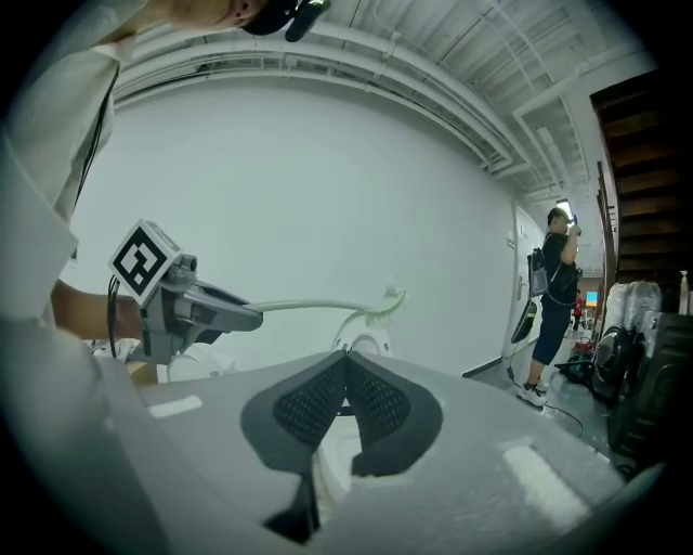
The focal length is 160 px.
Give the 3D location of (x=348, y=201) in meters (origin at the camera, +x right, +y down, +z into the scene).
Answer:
(0.008, -0.403, 0.875)

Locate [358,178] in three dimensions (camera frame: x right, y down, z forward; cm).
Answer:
(7.3, -56.2, 89.4)

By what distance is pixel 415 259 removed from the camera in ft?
3.24

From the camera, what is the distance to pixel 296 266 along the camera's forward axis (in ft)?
2.62

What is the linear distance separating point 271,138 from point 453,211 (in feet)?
4.40

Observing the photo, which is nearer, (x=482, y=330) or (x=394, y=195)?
(x=394, y=195)

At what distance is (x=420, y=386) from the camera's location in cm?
6.1

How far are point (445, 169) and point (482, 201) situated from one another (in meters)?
0.52

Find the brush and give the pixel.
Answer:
(326, 307)

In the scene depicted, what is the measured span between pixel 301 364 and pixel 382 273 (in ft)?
2.86

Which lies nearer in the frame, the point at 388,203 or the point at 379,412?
the point at 379,412

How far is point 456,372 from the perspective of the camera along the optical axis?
1.13m

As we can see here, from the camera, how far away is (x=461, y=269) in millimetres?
1111

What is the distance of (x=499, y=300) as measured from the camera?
128.9 centimetres

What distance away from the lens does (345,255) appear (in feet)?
2.85

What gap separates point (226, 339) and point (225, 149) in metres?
1.05

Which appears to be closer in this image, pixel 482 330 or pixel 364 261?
pixel 364 261

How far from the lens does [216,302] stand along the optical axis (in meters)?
0.15
